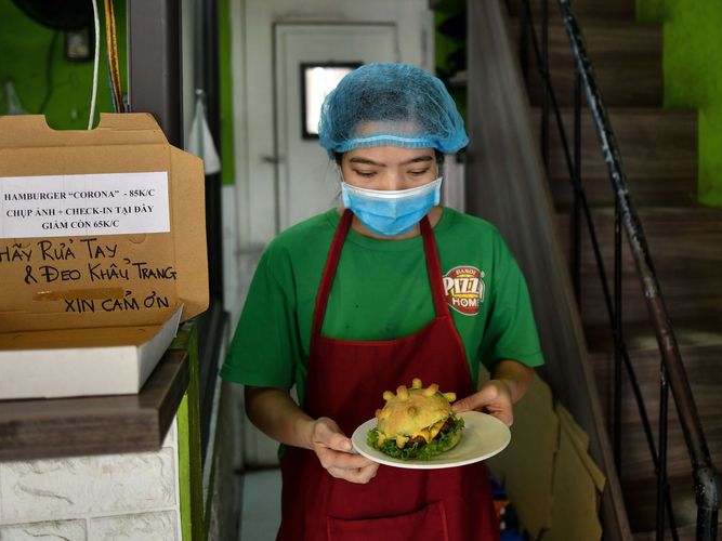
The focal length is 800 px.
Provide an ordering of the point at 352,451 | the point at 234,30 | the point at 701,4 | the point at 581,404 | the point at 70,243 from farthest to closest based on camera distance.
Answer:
the point at 234,30 > the point at 701,4 > the point at 581,404 > the point at 352,451 > the point at 70,243

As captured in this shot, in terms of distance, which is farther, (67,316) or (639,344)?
(639,344)

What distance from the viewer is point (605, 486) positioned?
7.75ft

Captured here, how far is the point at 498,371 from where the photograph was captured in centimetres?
173

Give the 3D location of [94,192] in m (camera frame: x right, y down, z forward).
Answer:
(-0.34, -0.10, 1.04)

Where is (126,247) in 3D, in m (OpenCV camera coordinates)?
(-0.31, -0.03, 1.05)

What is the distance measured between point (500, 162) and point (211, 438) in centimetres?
171

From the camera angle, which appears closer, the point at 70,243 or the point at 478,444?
the point at 70,243

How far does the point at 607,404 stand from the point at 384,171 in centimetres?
145

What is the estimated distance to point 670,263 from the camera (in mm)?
3105

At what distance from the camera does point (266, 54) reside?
4654 millimetres

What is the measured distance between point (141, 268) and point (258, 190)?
147 inches

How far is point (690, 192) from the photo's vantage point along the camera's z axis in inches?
136

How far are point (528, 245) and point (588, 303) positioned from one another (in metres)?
0.31

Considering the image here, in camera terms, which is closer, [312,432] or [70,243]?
[70,243]

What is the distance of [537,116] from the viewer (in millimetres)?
3260

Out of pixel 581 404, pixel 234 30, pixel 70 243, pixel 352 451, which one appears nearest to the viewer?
pixel 70 243

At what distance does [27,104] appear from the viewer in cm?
446

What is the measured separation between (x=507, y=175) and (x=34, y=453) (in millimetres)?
2675

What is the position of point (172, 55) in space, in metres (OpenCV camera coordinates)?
(-0.27, -0.31, 1.17)

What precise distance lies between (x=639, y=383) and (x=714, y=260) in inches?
29.8

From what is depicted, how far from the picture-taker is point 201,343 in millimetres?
2550

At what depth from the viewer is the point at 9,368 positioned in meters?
0.83
